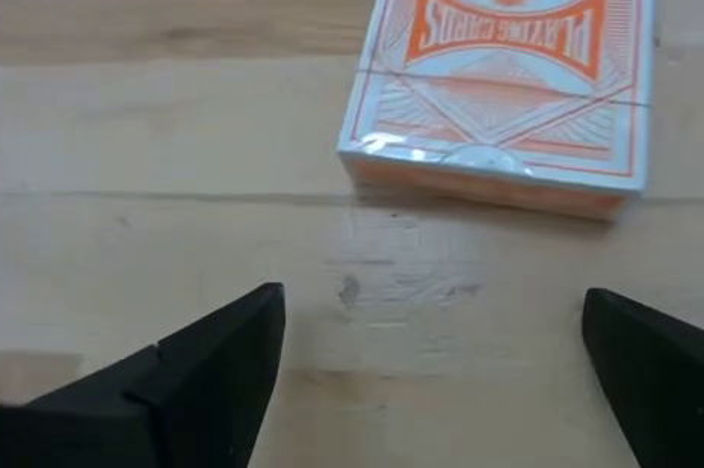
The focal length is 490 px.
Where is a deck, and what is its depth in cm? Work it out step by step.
Pixel: (502, 77)
Edges: (356, 70), (652, 86)
Span in the image = √((652 − 356)² + (86 − 70)²) = 296 px
Actual span ≈ 6.6 cm
Depth = focal length × actual span ÷ span in the image = 490 × 6.6 ÷ 296 = 10.9 cm
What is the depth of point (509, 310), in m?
0.110
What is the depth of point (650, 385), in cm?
8.3
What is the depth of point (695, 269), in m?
0.107
